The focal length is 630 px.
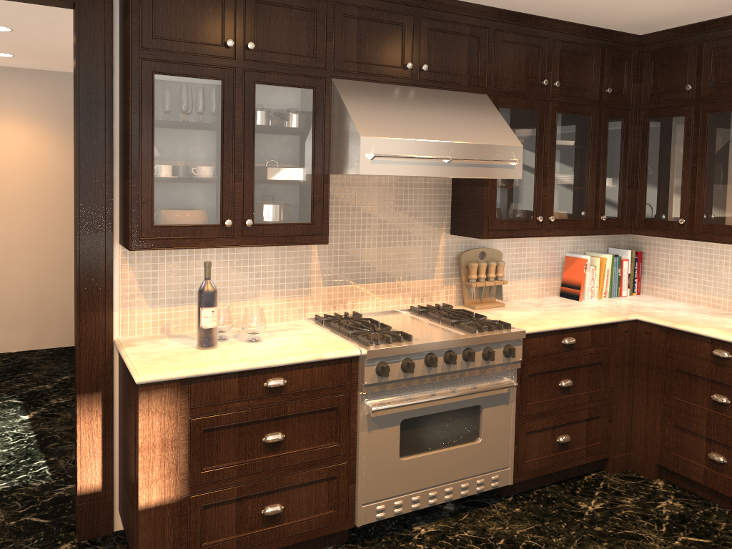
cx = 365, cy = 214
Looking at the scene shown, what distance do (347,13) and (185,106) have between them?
35.4 inches

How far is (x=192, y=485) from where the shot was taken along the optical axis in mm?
2467

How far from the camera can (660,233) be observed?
3.86m

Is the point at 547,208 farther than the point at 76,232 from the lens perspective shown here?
Yes

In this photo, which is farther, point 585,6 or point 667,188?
point 667,188

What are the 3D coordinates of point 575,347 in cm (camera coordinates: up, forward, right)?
(-72, 343, 114)

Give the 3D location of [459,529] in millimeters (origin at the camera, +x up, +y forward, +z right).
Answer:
(-1497, 3004, 444)

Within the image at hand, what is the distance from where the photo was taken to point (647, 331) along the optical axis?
141 inches

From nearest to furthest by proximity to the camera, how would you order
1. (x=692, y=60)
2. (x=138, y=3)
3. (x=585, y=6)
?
(x=138, y=3), (x=585, y=6), (x=692, y=60)

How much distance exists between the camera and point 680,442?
3.43 meters

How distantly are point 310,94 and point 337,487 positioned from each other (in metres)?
1.78

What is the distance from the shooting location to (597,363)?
3536 mm

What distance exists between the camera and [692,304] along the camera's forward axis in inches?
157

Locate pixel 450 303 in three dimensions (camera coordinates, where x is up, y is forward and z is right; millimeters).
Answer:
(-528, 3762, 505)

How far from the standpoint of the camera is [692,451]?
3.36 m

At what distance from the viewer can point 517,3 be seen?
10.9 ft

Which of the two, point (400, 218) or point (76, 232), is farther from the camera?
point (400, 218)

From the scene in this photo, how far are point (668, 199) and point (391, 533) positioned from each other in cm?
248

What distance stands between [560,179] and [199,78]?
2160 mm

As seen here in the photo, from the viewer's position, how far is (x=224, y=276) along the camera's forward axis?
310cm

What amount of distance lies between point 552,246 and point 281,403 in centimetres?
225

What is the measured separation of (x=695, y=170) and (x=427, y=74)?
5.60 feet

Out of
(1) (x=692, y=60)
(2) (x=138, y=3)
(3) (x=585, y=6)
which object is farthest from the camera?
(1) (x=692, y=60)
